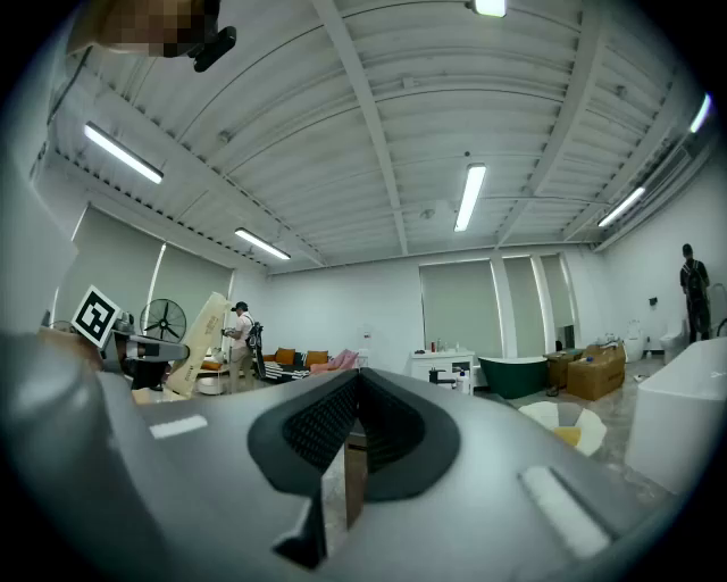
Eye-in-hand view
Q: distance from camera to point 439,267? Report lengths in meters. Leave out the unit.
A: 3.27
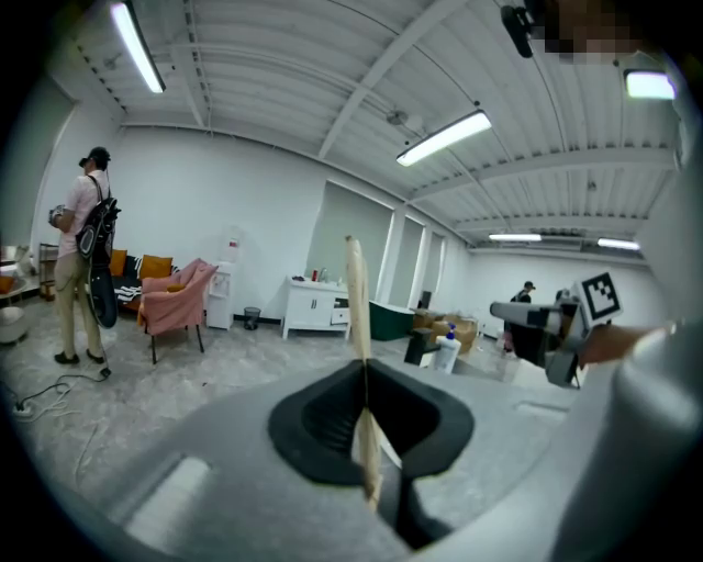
Q: distance from camera to point 491,243? Report lengths in meters. Leave out the unit.
A: 3.98
